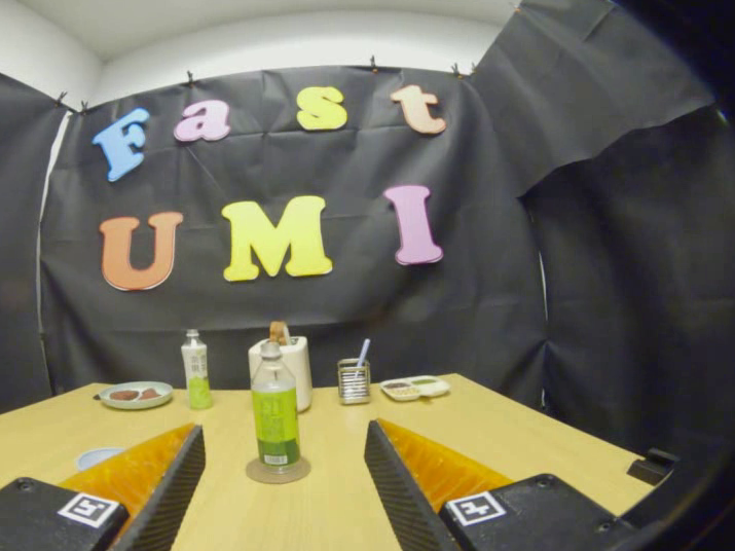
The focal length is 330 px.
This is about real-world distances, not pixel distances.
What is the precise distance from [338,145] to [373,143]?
124mm

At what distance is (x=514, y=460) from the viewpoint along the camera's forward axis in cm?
37.3

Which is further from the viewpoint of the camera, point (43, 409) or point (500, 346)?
point (500, 346)

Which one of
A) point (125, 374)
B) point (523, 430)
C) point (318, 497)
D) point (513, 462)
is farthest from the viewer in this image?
point (125, 374)

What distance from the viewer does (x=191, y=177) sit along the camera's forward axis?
98.6 cm

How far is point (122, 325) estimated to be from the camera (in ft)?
2.809

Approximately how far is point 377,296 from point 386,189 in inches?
15.95

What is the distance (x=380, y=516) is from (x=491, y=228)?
1.020m

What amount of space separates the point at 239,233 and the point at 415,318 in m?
0.635

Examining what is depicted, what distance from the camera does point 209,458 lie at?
1.289ft

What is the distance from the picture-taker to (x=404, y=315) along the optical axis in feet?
3.360

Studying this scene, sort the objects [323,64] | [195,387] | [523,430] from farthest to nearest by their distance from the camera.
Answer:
[323,64] → [195,387] → [523,430]

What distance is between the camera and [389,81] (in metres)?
1.176

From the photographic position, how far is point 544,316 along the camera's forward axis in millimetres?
1026

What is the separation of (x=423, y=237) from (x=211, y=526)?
1.004 metres

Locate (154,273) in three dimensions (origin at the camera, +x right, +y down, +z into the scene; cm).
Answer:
(-68.0, -1.4, 91.2)

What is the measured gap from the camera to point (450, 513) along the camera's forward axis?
6.5cm

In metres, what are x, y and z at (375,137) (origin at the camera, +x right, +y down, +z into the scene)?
(0.056, -0.568, 1.100)

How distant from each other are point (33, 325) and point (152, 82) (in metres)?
1.371

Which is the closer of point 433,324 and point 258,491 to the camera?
point 258,491

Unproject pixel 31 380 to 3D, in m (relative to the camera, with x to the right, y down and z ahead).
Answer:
(-1.147, 0.422, 0.636)

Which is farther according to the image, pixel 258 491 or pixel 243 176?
pixel 243 176

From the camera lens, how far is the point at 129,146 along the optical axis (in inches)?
38.02
